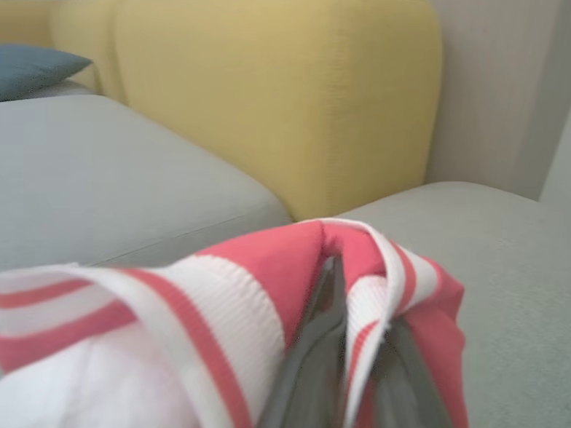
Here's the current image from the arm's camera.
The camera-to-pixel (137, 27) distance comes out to 1.135 m.
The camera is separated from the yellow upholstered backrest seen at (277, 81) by 0.632 m.
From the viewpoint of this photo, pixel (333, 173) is 0.618 m away.
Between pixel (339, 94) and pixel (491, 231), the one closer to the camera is pixel (491, 231).
